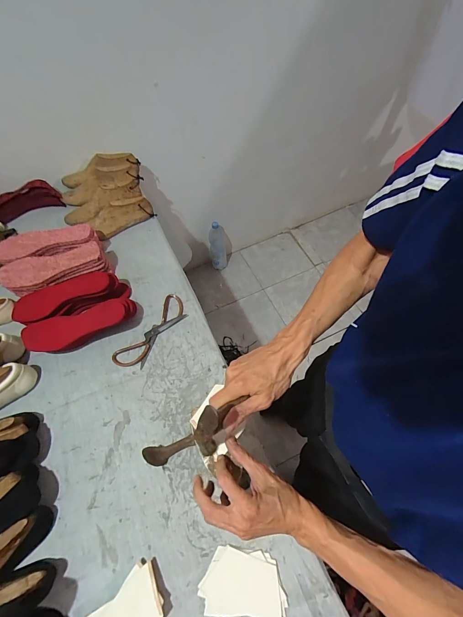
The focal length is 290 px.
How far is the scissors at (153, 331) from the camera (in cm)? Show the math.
Edges: (181, 300), (120, 367)
Actual size across the line of sight ≈ 22.3 cm
Size in pixels = √((181 − 120)² + (367 − 300)²) = 91 px
Depth = focal length × actual size ÷ size in pixels = 290 × 22.3 ÷ 91 = 71.1 cm
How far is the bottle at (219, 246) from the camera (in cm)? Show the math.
Edges: (216, 221), (219, 270)
Actual size across the line of sight ≈ 26.8 cm
Size in pixels = √((219 − 216)² + (270 − 221)²) = 49 px
Depth = focal length × actual size ÷ size in pixels = 290 × 26.8 ÷ 49 = 158.6 cm
